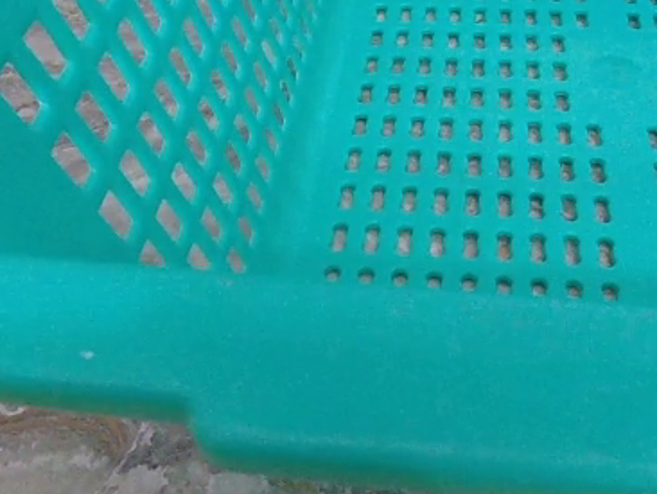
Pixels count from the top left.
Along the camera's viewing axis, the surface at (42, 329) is 6 centimeters out.
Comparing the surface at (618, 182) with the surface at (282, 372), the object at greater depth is the surface at (618, 182).
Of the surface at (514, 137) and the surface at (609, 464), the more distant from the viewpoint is the surface at (514, 137).
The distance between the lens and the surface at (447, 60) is 24 centimeters.
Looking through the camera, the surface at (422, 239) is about 19 centimeters away.
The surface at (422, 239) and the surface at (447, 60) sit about 8 centimeters from each other.
